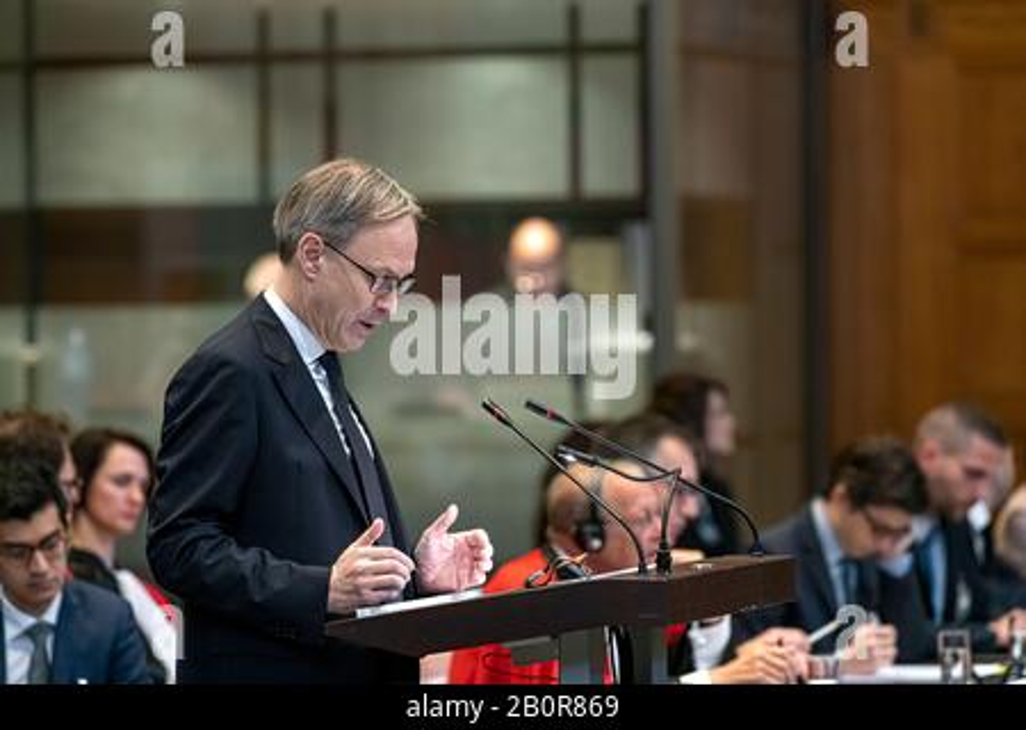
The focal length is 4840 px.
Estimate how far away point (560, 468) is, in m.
7.949
